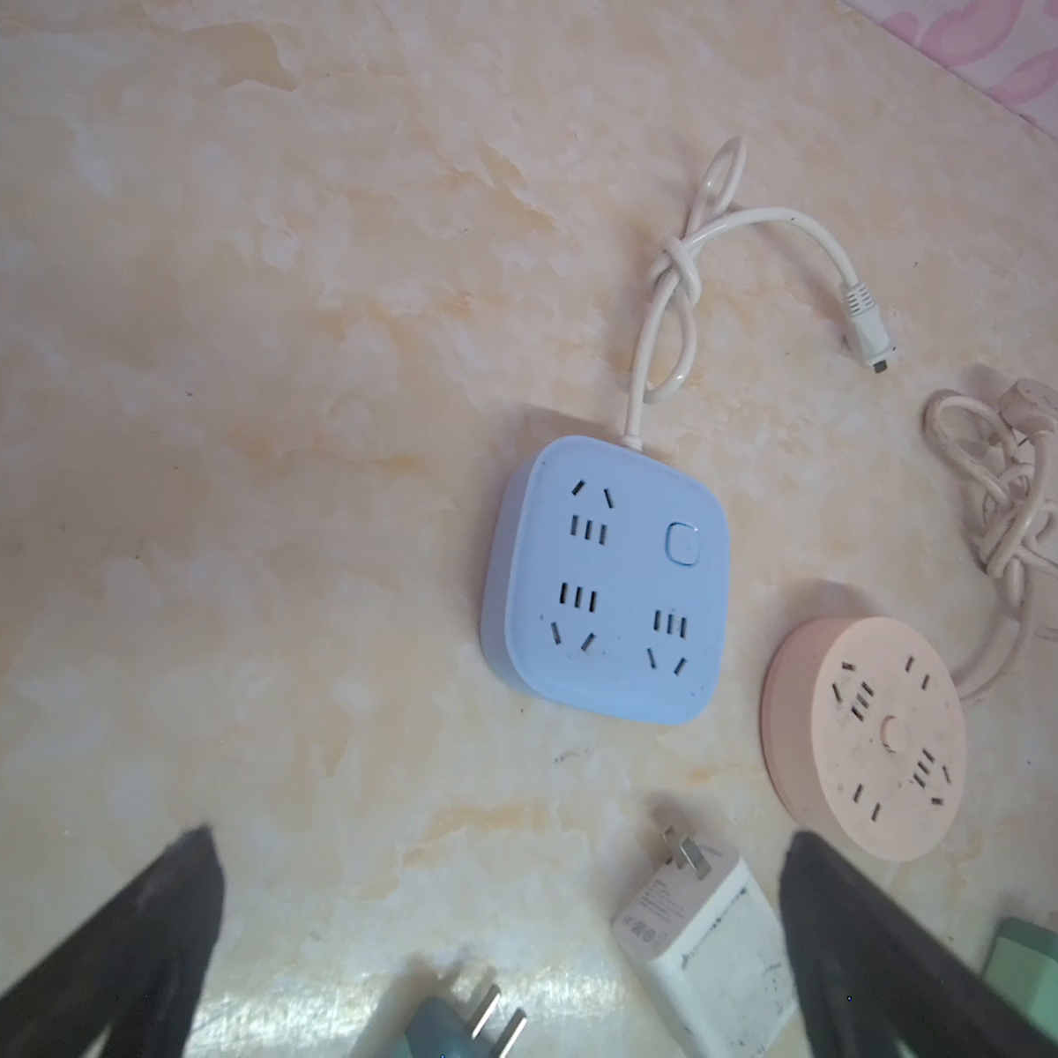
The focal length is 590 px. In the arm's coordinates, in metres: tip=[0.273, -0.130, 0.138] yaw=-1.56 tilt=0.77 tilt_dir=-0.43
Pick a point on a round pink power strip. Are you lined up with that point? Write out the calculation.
Round pink power strip: pixel (866, 747)
Going straight down, the gripper lands at: (358, 752)
Offset right in the image ~ 0.216 m
Offset up in the image ~ -0.004 m
Image right, in the arm's axes = (cos(yaw), sin(yaw)) = (cos(-1.56), sin(-1.56)) = (0.011, -1.000)
Image up, in the arm's axes = (-sin(yaw), cos(yaw)) = (1.000, 0.011)
Move = offset right * image right + offset up * image up = 0.216 * (0.011, -1.000) + (-0.004) * (1.000, 0.011) = (-0.002, -0.216) m
New position = tip + move = (0.273, -0.130) + (-0.002, -0.216) = (0.271, -0.346) m
Distance to move = sqrt((-0.002)**2 + (-0.216)**2) = 0.216 m
Lined up (within 0.02 m)? 0.216 >= 0.02, so no
